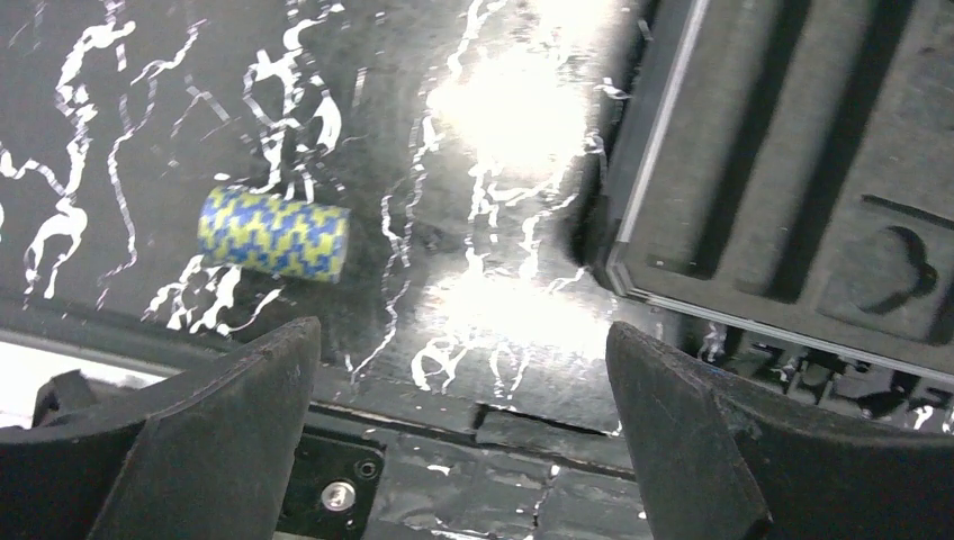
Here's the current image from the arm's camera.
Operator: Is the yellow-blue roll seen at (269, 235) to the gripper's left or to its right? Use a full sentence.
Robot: With respect to the fingers, the yellow-blue roll seen at (269, 235) is located on the left.
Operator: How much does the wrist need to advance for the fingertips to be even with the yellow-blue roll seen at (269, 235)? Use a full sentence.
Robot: Moving straight along its axis, the tool tip reaches the level of the yellow-blue roll seen at (269, 235) after 8.2 centimetres.
